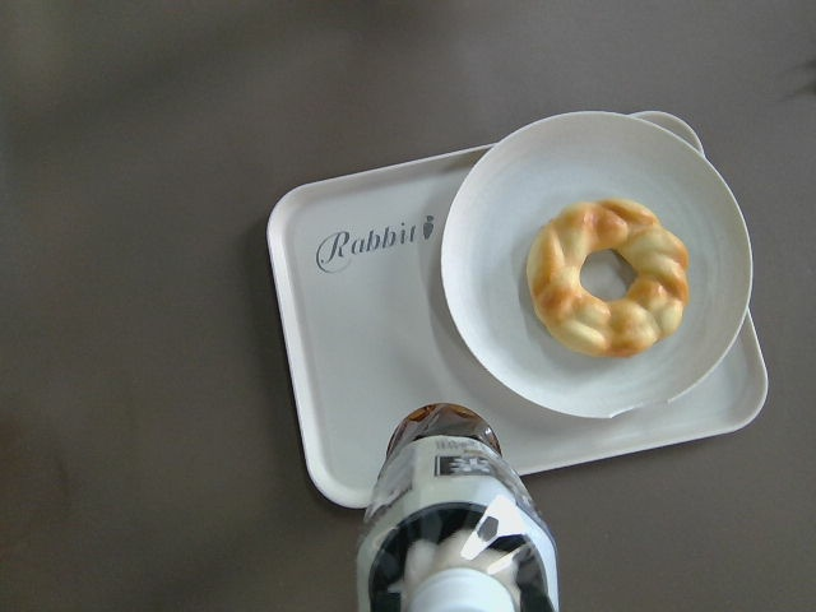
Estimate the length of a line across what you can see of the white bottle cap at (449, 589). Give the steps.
Real span ≈ 2.5 cm
Edge pixels: (416, 589), (506, 589)
Span in pixels = 506 − 416 = 90 px
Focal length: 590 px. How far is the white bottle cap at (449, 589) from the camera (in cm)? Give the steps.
Distance from the camera = focal length × real span ÷ span in pixels = 590 × 2.5 ÷ 90 = 16.4 cm
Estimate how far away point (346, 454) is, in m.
0.401
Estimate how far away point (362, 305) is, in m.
0.413
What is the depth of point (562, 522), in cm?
39.1
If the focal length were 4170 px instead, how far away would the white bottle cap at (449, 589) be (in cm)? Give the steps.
Distance from the camera = focal length × real span ÷ span in pixels = 4170 × 2.5 ÷ 90 = 115.8 cm
